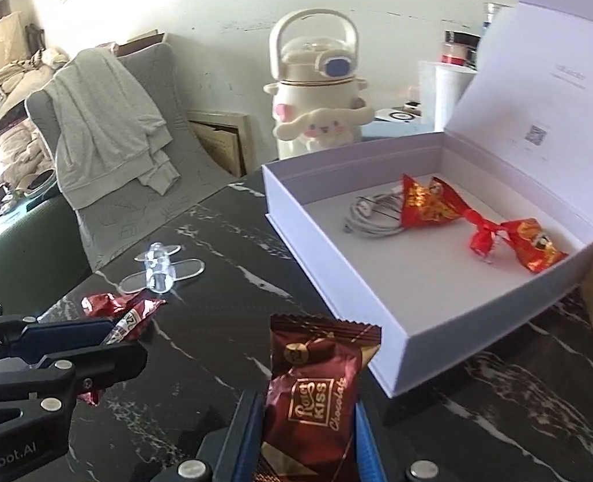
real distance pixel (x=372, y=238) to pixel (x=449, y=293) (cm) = 9
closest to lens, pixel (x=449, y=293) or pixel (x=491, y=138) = pixel (x=449, y=293)
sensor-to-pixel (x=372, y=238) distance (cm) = 31
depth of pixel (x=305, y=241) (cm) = 27
